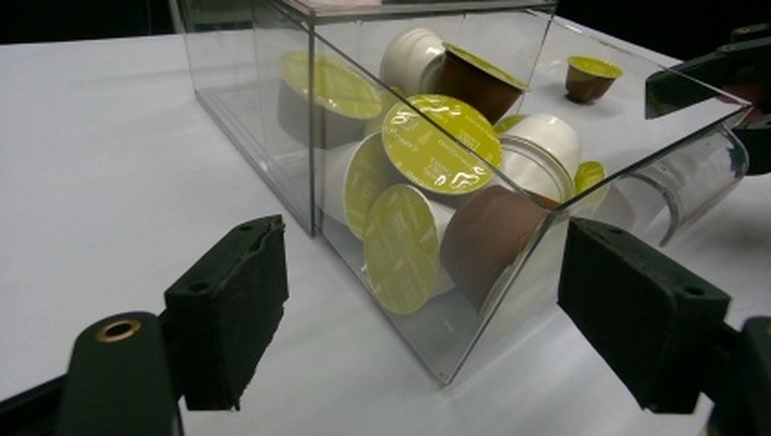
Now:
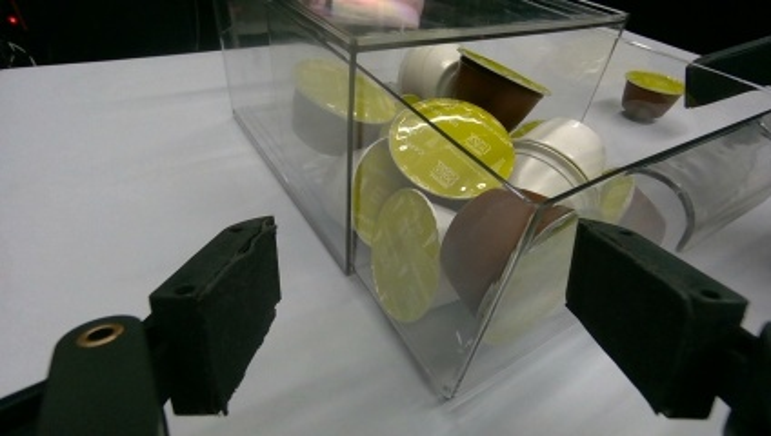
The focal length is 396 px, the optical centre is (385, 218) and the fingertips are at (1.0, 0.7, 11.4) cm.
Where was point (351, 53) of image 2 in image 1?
[310, 24]
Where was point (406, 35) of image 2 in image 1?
[362, 9]
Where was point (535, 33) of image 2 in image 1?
[476, 12]
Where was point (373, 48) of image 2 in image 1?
[331, 20]
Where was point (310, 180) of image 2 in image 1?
[285, 164]
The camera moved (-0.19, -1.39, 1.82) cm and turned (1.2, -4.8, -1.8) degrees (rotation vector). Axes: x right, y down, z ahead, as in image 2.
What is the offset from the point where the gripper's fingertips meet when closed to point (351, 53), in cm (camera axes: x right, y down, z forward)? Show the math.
Same point in image 1: (310, 24)
Lens distortion: small, but the shift is too small to rely on once the turn is undone
Depth by eye ≈ 12.7 cm
Right of the camera = (x - centre x) × depth / focal length = (351 - 385) × 12.7 / 396 = -1.1 cm
Down from the camera = (y - centre y) × depth / focal length = (53 - 218) × 12.7 / 396 = -5.3 cm
From the fingertips = (right, down, depth) - fingertips = (-1.1, -5.3, 12.7) - (1.0, 0.7, 11.4) = (-2.1, -6.0, 1.3) cm
Between the fingers? no
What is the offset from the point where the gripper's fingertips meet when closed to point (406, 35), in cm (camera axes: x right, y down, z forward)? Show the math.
Same point in image 1: (362, 9)
Lens distortion: small, but the shift is too small to rely on once the turn is undone
Depth by eye ≈ 13.6 cm
Right of the camera = (x - centre x) × depth / focal length = (406 - 385) × 13.6 / 396 = 0.7 cm
Down from the camera = (y - centre y) × depth / focal length = (35 - 218) × 13.6 / 396 = -6.3 cm
From the fingertips = (right, down, depth) - fingertips = (0.7, -6.3, 13.6) - (1.0, 0.7, 11.4) = (-0.3, -7.0, 2.2) cm
Between the fingers? no
